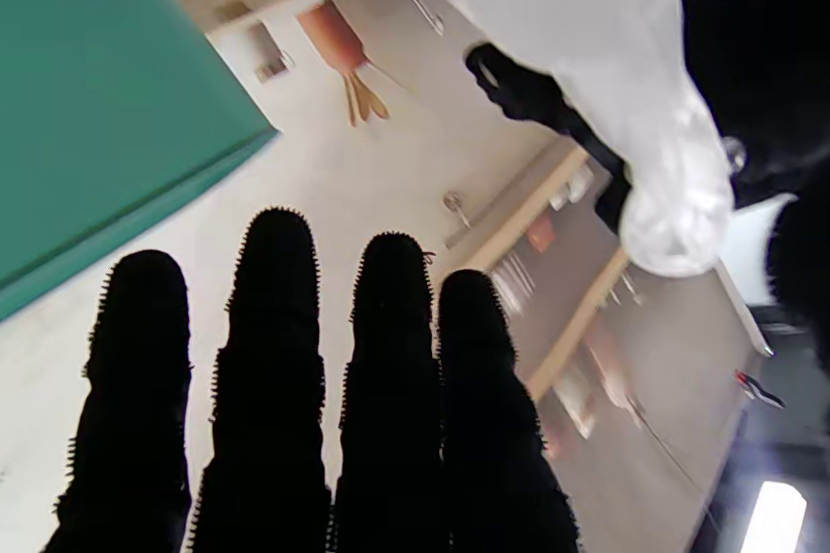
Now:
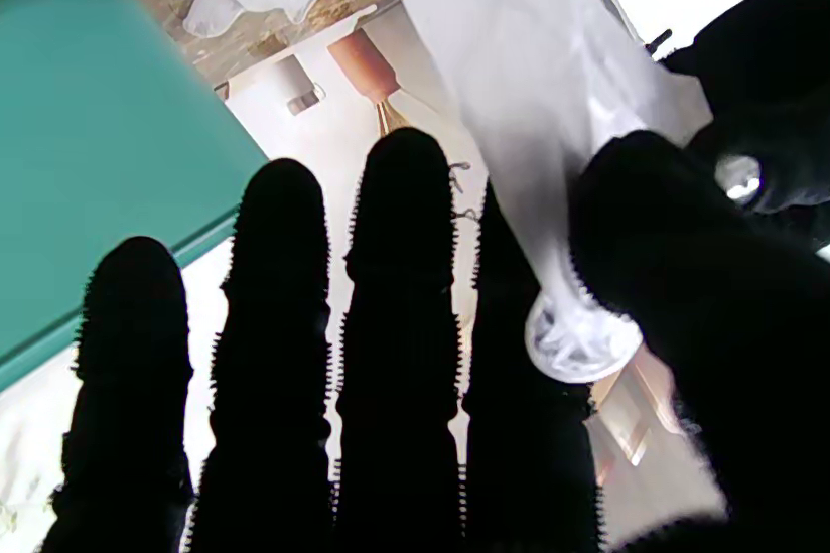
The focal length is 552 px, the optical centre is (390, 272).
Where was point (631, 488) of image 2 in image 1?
[581, 460]
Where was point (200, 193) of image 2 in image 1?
[194, 142]
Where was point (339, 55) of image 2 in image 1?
[308, 25]
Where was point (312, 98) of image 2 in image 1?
[280, 66]
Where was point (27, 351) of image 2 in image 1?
[16, 284]
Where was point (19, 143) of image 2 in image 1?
[3, 69]
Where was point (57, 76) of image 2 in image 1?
[43, 2]
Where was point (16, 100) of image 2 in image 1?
out of view
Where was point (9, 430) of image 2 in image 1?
out of view
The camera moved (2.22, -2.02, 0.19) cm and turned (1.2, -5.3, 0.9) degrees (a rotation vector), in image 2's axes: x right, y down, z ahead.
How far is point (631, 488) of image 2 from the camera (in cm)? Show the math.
Same point in image 1: (581, 460)
Lens distortion: small
With the camera's turn undone = (581, 460) rotated by (-1.2, 5.3, -0.9) degrees = (645, 477)
Disparity in x = 645 − 631 = 14 px
Pixels from centre = 645 − 390 = 255 px
Depth = (focal length × move right − pixels from centre × move ahead) / disparity = (552 × 2.22 − 255 × 0.19) / 14 = (1225.44 − 48.45) / 14 = 1176.99 / 14 = 84.1 cm
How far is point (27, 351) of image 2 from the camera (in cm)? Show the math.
Same point in image 1: (16, 284)
Lens distortion: small
With the camera's turn undone = (16, 284) rotated by (-1.2, 5.3, -0.9) degrees = (86, 300)
Disparity in x = 86 − 27 = 59 px
Pixels from centre = 86 − 390 = -304 px
Depth = (focal length × move right − pixels from centre × move ahead) / disparity = (552 × 2.22 − (-304) × 0.19) / 59 = (1225.44 − (-57.76)) / 59 = 1283.2 / 59 = 21.7 cm
